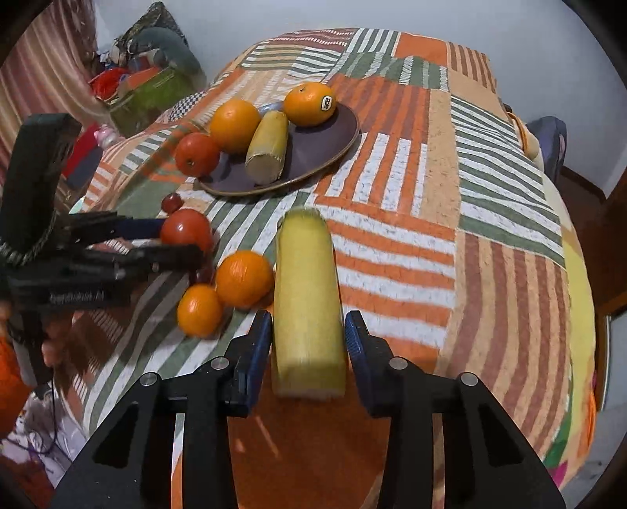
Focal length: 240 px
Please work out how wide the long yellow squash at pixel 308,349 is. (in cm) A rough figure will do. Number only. 4
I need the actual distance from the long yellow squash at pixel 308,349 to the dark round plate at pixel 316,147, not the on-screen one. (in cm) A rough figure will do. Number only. 20
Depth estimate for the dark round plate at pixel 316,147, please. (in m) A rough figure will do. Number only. 0.23
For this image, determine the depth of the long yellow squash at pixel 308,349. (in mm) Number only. 105
